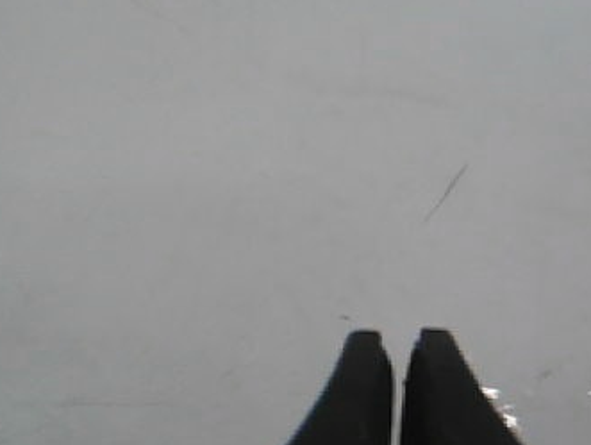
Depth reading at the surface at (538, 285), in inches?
8.5
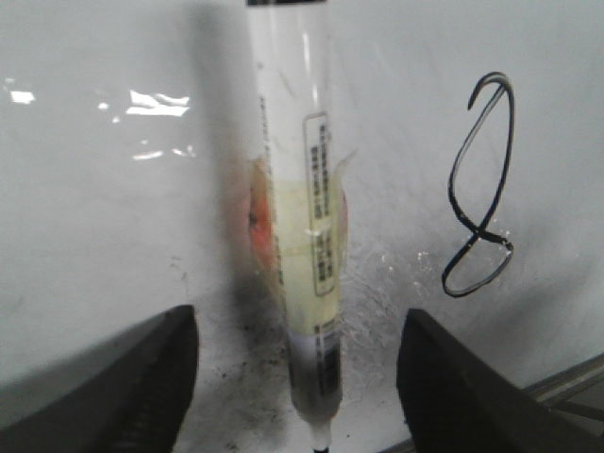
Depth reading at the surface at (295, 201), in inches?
4.1
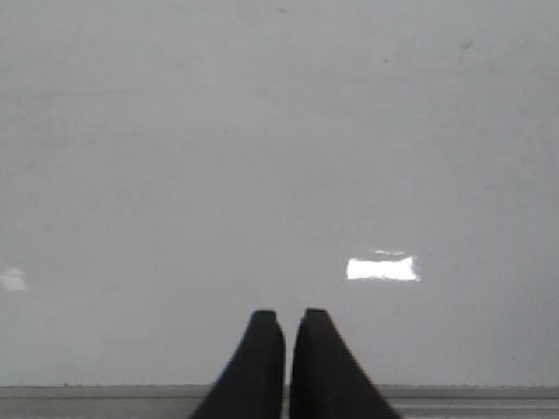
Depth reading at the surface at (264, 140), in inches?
6.8
